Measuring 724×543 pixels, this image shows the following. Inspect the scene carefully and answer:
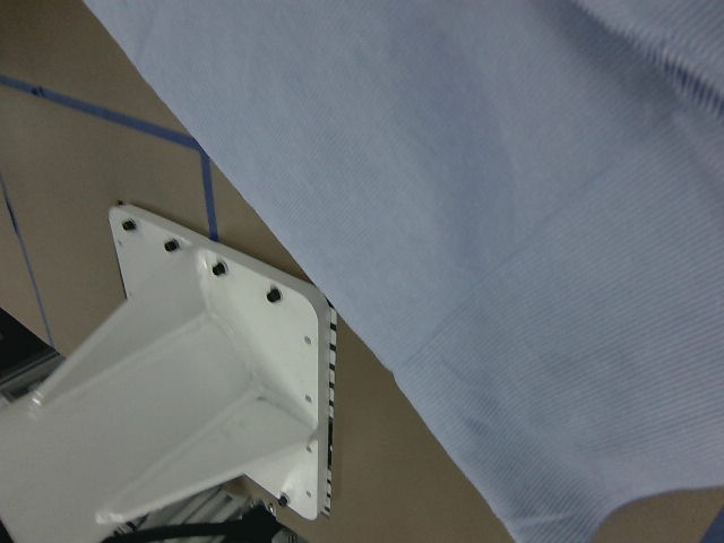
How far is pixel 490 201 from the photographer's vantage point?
0.851 feet

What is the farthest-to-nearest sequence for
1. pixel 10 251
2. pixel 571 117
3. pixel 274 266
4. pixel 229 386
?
pixel 10 251
pixel 229 386
pixel 274 266
pixel 571 117

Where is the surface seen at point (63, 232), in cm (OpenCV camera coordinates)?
(-35.0, -4.4, 61.1)

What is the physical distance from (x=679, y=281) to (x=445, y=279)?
11.1 cm

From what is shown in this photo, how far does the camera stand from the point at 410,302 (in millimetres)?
307

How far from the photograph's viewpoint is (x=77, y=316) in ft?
2.27

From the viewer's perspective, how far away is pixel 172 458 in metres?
0.40

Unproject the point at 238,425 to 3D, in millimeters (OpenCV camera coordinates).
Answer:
(-104, 130, 435)

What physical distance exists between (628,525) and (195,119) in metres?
0.38

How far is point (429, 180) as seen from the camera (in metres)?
0.27

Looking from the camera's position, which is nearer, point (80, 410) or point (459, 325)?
point (459, 325)

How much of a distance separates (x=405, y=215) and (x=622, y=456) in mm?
171

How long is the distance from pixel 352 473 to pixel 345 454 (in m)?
0.02

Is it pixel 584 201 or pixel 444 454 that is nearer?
pixel 584 201

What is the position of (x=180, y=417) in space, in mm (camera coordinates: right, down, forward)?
(-147, 119, 419)

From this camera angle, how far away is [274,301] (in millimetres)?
397

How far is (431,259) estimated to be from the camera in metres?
0.29

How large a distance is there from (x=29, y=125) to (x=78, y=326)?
0.28 meters

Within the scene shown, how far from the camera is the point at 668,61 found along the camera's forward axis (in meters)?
0.17

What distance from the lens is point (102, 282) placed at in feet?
1.98

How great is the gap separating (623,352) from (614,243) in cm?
5.5

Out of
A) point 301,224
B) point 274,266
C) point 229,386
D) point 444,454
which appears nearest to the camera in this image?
point 301,224

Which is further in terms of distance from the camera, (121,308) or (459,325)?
(121,308)
